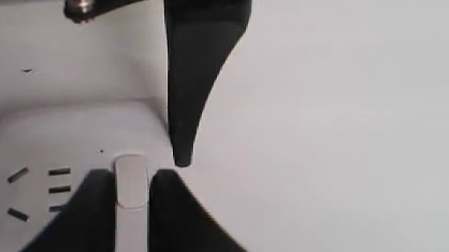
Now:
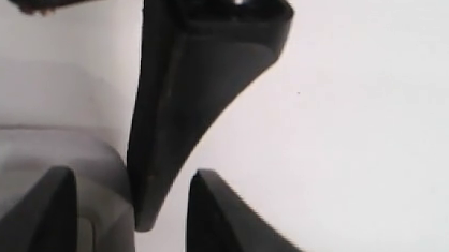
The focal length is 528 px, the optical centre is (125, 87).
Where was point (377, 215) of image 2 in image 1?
[381, 140]
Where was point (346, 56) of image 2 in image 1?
[349, 15]
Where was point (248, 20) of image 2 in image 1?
[221, 6]
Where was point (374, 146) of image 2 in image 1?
[376, 86]
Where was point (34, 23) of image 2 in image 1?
[91, 25]
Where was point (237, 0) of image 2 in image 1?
out of view
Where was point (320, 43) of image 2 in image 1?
[326, 8]
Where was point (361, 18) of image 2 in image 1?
out of view
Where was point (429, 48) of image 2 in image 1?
out of view
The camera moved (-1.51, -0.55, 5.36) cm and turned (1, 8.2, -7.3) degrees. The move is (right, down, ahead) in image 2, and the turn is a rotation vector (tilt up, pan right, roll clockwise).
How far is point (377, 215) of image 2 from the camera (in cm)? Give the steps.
In image 1: (381, 140)
Lens distortion: small
Corrected for the turn = (381, 140) rotated by (-1, -8.2, 7.3) degrees = (285, 172)
Shift in x = 285 - 377 = -92 px
Pixels from centre = 285 - 125 = 160 px
Depth = (focal length * move right - pixels from centre * move ahead) / shift = (528 * (-1.51) - 160 * 5.36) / (-92) = (-797.28 - 857.6) / (-92) = -1654.88 / (-92) = 18.0 cm
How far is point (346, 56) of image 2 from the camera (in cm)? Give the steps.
In image 1: (349, 15)
Lens distortion: small
Corrected for the turn = (349, 15) rotated by (-1, -8.2, 7.3) degrees = (271, 51)
Shift in x = 271 - 346 = -75 px
Pixels from centre = 271 - 125 = 146 px
Depth = (focal length * move right - pixels from centre * move ahead) / shift = (528 * (-1.51) - 146 * 5.36) / (-75) = (-797.28 - 782.56) / (-75) = -1579.84 / (-75) = 21.1 cm
